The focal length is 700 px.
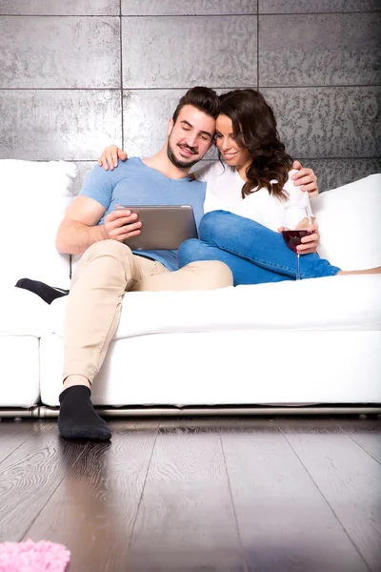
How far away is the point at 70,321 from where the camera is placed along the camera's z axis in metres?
2.18

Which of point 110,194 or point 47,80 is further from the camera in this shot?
point 47,80

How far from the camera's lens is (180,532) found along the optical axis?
1193 mm

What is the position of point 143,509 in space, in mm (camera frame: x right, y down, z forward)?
(-90, 424, 1331)

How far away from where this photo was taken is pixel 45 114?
13.4 ft

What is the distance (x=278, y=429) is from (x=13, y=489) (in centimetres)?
92

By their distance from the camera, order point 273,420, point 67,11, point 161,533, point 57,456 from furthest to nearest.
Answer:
point 67,11 > point 273,420 > point 57,456 > point 161,533

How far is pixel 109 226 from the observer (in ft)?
8.63

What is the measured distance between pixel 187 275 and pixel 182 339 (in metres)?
0.32

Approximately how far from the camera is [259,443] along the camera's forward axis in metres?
1.92

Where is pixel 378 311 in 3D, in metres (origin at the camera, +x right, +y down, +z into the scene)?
(0.63, 0.08, 2.34)

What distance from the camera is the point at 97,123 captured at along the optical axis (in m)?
4.12

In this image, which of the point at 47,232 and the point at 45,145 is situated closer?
the point at 47,232

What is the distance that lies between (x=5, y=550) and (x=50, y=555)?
0.24 feet

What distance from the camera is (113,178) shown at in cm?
313

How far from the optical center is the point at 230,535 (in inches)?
46.2

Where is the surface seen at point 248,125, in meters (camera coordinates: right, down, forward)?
(0.25, -0.71, 3.09)

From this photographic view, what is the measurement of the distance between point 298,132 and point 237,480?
2.95 metres

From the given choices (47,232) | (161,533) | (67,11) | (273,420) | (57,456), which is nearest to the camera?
(161,533)

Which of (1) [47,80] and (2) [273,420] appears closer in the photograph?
(2) [273,420]

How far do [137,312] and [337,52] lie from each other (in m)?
2.48

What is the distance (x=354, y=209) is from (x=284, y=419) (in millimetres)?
1170

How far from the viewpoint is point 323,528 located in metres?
1.20
